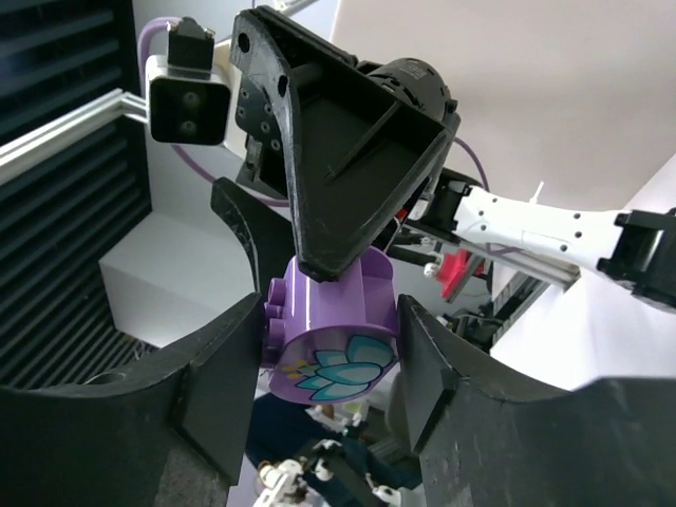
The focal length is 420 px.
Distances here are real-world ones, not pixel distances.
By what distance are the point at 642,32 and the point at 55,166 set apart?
3.82 m

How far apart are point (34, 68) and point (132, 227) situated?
5.507 ft

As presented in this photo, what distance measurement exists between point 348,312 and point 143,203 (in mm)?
4433

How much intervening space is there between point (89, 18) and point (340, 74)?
359.1 cm

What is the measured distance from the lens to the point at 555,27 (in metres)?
0.55

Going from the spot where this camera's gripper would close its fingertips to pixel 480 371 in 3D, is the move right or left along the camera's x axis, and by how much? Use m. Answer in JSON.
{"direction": "right", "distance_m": 0.032}

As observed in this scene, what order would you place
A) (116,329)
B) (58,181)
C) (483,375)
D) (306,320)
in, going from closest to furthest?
(483,375) < (306,320) < (58,181) < (116,329)

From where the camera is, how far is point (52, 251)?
3.43 meters

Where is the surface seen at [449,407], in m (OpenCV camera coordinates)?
(0.020, 0.031, 0.081)

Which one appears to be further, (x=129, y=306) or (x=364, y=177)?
(x=129, y=306)

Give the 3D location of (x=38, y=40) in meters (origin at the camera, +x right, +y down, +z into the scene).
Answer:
(-1.991, -1.353, 2.645)

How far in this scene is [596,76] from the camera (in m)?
0.57

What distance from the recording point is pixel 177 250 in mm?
3903

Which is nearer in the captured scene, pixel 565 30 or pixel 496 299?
pixel 565 30

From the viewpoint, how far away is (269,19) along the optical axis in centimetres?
16.4

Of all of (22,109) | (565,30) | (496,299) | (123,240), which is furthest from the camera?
(123,240)

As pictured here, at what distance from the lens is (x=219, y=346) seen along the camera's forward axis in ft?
0.33

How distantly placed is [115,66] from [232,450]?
3.90m

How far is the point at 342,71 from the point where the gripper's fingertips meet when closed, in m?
0.09

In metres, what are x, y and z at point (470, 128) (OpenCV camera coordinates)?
(0.197, -0.195, 0.661)

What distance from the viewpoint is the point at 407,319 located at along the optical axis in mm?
129

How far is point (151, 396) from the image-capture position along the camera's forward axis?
6.8cm

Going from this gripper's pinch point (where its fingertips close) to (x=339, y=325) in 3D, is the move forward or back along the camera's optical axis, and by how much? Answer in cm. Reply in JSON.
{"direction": "back", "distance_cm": 3.1}

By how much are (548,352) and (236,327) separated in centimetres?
73.4

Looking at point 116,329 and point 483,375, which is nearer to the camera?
point 483,375

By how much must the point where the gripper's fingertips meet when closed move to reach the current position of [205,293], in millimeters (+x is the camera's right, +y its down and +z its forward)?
(-1270, 363, 3570)

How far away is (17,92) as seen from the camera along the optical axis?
104.30 inches
